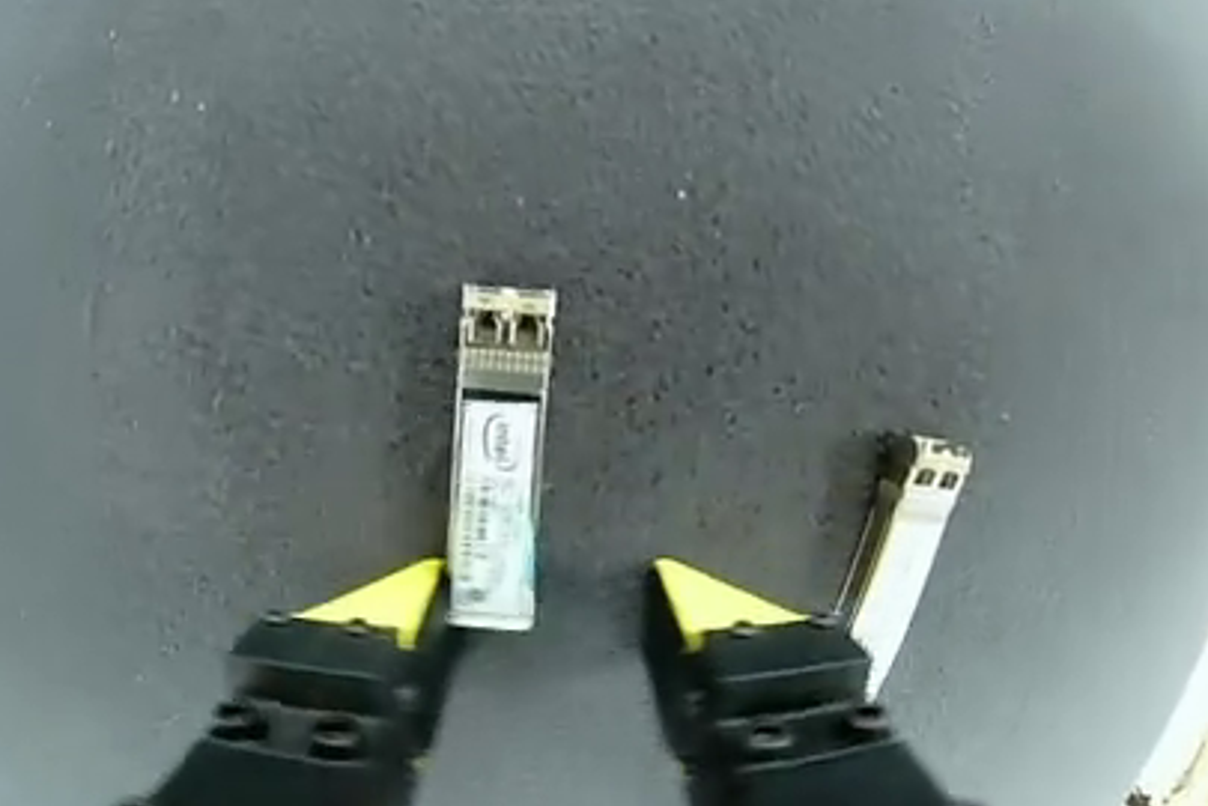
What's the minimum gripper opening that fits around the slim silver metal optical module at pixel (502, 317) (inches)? approx. 0.5 in
